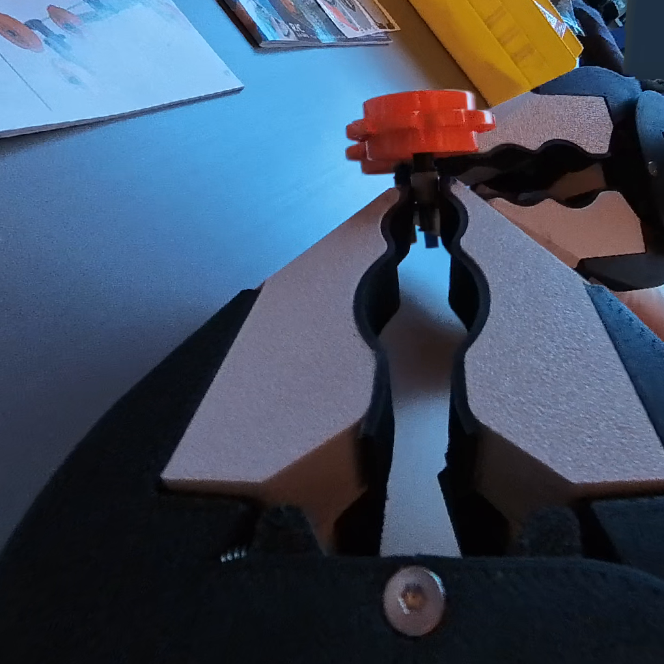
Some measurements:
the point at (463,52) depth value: 50.3 cm.
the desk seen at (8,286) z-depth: 15.2 cm.
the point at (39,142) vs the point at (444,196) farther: The point at (39,142).
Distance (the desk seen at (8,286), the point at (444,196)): 11.4 cm.
